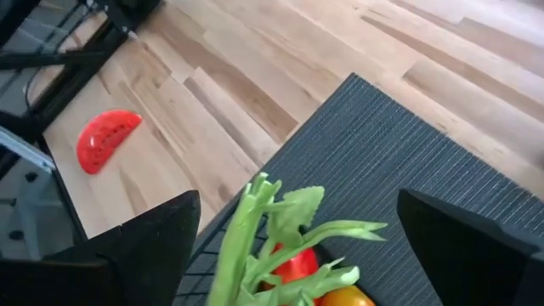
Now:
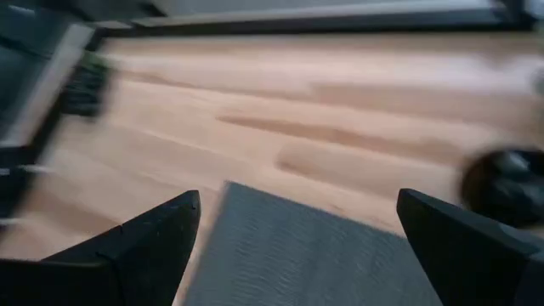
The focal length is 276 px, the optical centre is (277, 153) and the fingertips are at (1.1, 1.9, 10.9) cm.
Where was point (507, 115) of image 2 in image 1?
out of view
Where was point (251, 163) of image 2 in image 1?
[379, 65]
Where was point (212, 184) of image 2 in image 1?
[337, 71]
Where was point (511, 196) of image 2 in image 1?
out of view
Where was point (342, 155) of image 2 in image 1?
[467, 89]
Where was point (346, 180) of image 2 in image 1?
[461, 110]
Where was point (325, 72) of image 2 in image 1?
[484, 8]
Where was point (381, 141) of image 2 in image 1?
[511, 92]
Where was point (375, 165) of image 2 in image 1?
[494, 108]
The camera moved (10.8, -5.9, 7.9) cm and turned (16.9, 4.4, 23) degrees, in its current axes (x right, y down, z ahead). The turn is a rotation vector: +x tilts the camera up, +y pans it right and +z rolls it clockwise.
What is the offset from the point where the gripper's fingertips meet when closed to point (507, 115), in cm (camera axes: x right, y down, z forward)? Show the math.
Same point in image 1: out of view, so can't triangulate
Depth by eye ≈ 24.0 cm
Right of the camera ≈ 20.3 cm
Down from the camera ≈ -3.3 cm
From the fingertips = (right, down, depth) - fingertips = (20.3, -3.3, 24.0) - (1.1, 1.9, 10.9) = (19.2, -5.2, 13.1) cm
Between the fingers? no
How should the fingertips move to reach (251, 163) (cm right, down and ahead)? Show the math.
Same point in image 1: (379, 65)
Lens distortion: small
Corrected for the turn = (379, 65) rotated by (-16.9, -4.4, -23) degrees = (327, 122)
Disparity in x = 327 - 251 = 76 px
Pixels from centre = 327 - 277 = 50 px
Depth = (focal length · move right - pixels from centre · move ahead) / disparity = (276 · 10.8 - 50 · 7.9) / 76 = (2980.8 - 395) / 76 = 2585.8 / 76 = 34.0 cm
Right of the camera = (x - centre x) · depth / focal length = (251 - 277) · 34.0 / 276 = -3.2 cm
Down from the camera = (y - centre y) · depth / focal length = (163 - 153) · 34.0 / 276 = 1.2 cm
From the fingertips = (right, down, depth) - fingertips = (-3.2, 1.2, 34.0) - (1.1, 1.9, 10.9) = (-4.3, -0.7, 23.1) cm
Between the fingers? no
